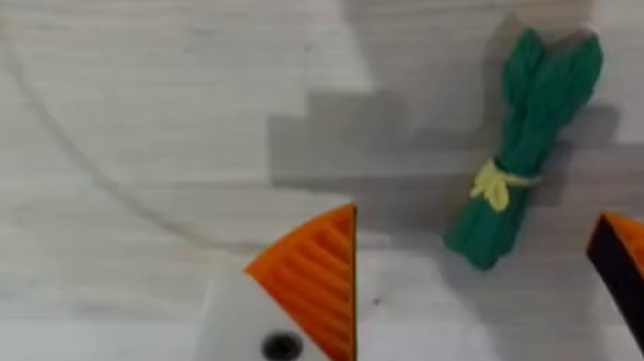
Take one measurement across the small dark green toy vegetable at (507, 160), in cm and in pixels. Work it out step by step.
Physical size ≈ 9.4 cm
Endpoints: (461, 253), (565, 45)
Apparent size = √((565 − 461)² + (253 − 45)²) = 233 px
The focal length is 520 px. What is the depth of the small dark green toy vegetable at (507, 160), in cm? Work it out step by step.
Distance from the camera = focal length × physical size / apparent size = 520 × 9.4 / 233 = 21.0 cm
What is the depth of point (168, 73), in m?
0.222
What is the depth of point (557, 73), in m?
0.190
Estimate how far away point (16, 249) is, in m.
0.284
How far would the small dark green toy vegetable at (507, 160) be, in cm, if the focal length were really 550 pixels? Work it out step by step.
Distance from the camera = focal length × physical size / apparent size = 550 × 9.4 / 233 = 22.2 cm
